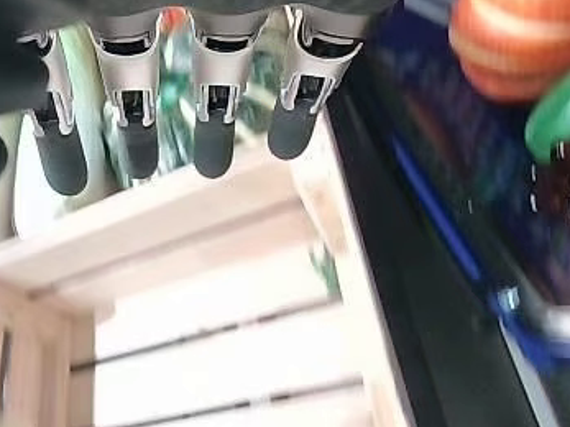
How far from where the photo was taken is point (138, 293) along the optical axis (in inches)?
21.33

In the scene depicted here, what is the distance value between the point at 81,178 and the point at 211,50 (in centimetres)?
5.7

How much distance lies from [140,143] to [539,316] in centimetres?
27.7

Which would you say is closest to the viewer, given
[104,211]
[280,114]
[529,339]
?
[280,114]

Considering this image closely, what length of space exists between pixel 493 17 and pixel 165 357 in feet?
1.373

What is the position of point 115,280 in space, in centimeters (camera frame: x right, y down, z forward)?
(-17.3, 6.6, 51.5)

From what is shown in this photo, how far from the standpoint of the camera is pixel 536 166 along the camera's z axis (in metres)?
0.455

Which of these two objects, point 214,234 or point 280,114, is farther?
point 214,234

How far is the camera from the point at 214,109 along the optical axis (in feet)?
0.542

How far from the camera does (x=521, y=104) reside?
1.799 feet

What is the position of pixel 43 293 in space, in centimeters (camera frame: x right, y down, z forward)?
(-25.1, 8.0, 50.7)

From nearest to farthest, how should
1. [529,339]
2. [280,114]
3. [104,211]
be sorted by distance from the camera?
[280,114] < [529,339] < [104,211]

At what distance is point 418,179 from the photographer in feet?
1.442

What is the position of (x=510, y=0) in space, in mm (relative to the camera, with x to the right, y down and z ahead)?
(174, -165, 498)

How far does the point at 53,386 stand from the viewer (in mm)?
486

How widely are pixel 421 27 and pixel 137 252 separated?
36.0 cm

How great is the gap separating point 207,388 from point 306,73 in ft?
1.301

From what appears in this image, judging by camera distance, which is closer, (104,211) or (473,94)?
(104,211)

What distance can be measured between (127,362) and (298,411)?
0.642 ft

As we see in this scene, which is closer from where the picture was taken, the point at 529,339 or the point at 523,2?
the point at 529,339

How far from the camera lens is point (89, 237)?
1.508 feet

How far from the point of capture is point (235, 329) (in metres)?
0.506

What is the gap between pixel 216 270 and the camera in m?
0.523
